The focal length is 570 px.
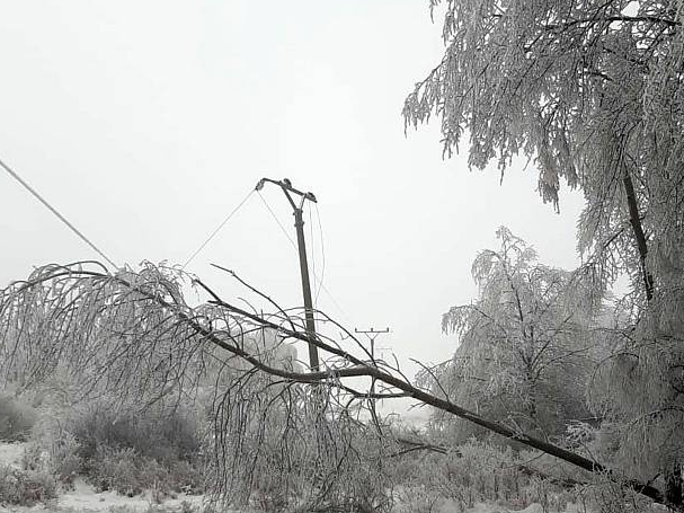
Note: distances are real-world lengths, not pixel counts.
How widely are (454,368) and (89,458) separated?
620 centimetres

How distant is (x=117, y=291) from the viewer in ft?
12.7

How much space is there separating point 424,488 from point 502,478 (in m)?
0.95

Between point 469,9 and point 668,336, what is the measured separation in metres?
3.45

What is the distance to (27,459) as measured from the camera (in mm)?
8111

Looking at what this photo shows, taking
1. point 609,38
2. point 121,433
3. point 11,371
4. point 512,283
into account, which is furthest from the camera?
point 512,283

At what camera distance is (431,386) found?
11436mm

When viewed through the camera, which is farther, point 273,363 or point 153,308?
point 273,363

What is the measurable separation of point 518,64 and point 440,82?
0.99 metres

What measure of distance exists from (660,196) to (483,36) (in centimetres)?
209

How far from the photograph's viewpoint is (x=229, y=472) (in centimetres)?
460

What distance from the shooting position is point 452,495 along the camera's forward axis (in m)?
6.41

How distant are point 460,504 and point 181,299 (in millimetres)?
3980

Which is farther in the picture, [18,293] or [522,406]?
[522,406]

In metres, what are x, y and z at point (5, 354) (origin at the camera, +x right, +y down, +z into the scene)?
(-2.17, 0.63, 3.71)

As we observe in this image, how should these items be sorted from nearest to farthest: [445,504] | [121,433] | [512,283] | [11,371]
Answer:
1. [11,371]
2. [445,504]
3. [121,433]
4. [512,283]

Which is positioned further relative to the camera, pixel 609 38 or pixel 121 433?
pixel 121 433

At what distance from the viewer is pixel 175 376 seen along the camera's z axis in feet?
13.2

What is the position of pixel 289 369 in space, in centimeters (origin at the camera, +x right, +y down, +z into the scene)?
(-44, 93, 472)

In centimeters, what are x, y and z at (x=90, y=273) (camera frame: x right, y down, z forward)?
(-172, 12, 394)

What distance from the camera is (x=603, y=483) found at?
217 inches

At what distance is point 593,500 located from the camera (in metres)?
5.48

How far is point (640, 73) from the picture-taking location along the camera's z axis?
171 inches
